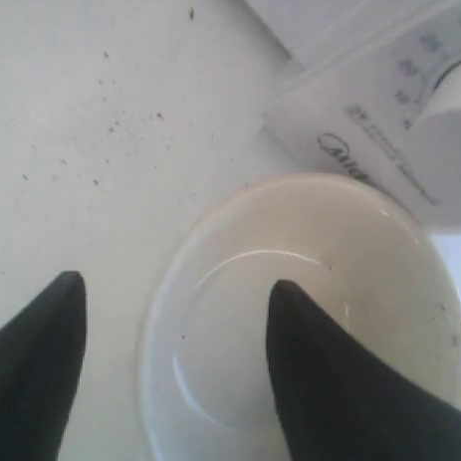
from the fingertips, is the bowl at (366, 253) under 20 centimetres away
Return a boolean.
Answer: true
